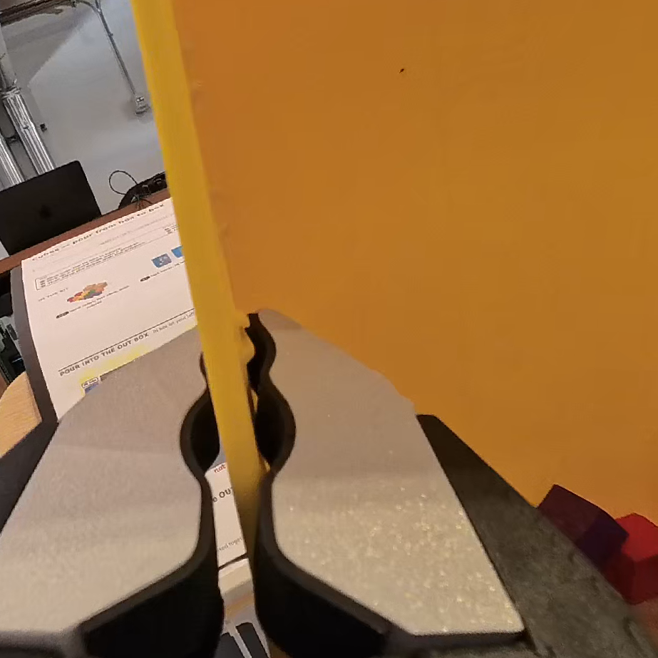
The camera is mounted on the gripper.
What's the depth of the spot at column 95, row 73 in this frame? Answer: 422 centimeters
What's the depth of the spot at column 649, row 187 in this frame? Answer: 19 centimeters
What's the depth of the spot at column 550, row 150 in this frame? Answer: 18 centimeters
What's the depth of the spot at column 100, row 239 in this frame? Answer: 59 centimeters
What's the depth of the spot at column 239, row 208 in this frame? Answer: 16 centimeters
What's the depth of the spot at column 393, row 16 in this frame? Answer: 16 centimeters
